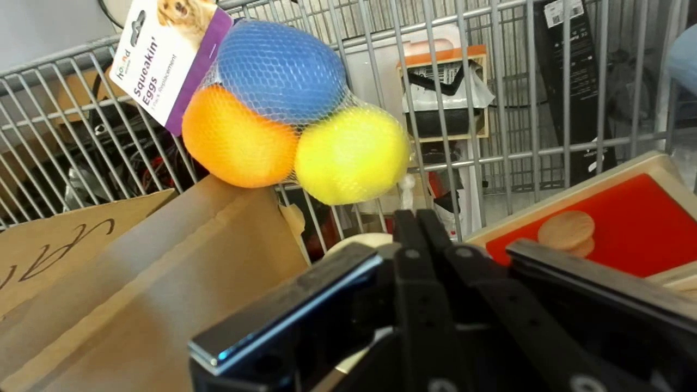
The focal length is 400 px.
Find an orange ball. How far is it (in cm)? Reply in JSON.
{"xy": [243, 146], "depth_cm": 26.5}
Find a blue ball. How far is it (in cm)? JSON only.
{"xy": [281, 72], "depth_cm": 23.4}
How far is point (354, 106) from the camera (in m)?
0.258
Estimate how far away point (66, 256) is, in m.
0.298
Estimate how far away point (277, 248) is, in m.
0.354
